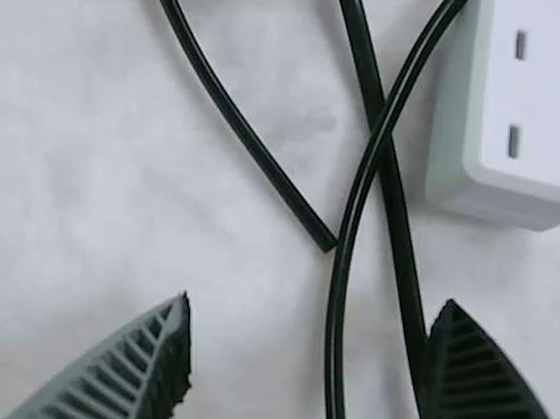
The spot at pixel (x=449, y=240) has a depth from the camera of 13.2 cm.
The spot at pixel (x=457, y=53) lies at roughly 13.0 cm from the camera.
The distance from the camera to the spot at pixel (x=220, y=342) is 12.9 cm.
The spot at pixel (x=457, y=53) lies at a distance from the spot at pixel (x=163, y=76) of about 6.3 cm.
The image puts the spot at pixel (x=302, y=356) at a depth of 12.9 cm.
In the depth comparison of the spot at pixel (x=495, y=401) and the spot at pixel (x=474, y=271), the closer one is the spot at pixel (x=495, y=401).
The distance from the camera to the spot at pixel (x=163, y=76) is 13.3 cm.
